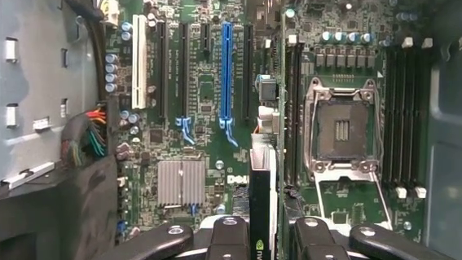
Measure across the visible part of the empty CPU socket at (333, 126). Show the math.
Real size ~ 7.4 cm
Edge pixels: (304, 125), (375, 129)
Size in pixels = sqrt((375 - 304)**2 + (129 - 125)**2) = 71 px
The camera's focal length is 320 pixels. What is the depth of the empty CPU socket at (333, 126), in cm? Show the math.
Distance from the camera = focal length * real size / size in pixels = 320 * 7.4 / 71 = 33.4 cm
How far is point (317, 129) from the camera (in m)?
0.319
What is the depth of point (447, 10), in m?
0.295
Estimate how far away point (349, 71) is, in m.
0.320
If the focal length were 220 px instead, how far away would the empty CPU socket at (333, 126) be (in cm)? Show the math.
Distance from the camera = focal length * real size / size in pixels = 220 * 7.4 / 71 = 22.9 cm
